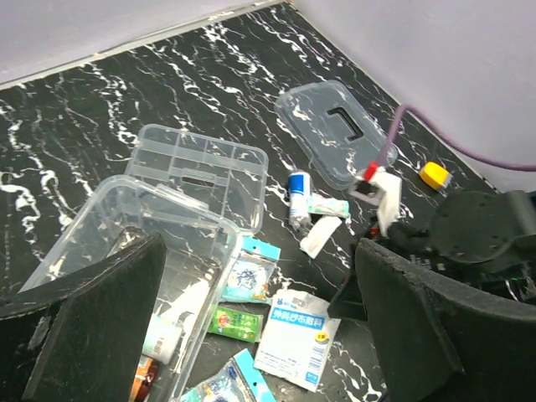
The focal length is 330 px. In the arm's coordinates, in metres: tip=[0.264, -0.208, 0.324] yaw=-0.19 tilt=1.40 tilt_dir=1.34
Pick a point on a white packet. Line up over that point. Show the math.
White packet: pixel (298, 334)
Spot straight below the gripper: (203, 324)
Error right in the image ~ 0.131 m
Error up in the image ~ 0.007 m (measured in the arm's xy plane; from this camera angle, the point appears below the landing spot)
Image right, in the arm's axes = (cos(yaw), sin(yaw)) = (cos(-0.19), sin(-0.19)) = (0.982, -0.189)
Image up, in the arm's axes = (-sin(yaw), cos(yaw)) = (0.189, 0.982)
Move = error right * image right + error up * image up = 0.131 * (0.982, -0.189) + 0.007 * (0.189, 0.982) = (0.130, -0.018) m
Goal = tip + move = (0.264, -0.208) + (0.130, -0.018) = (0.394, -0.226) m
Distance to move = sqrt(0.130**2 + (-0.018)**2) = 0.131 m
Already lined up (within 0.02 m)? 0.131 >= 0.02, so no
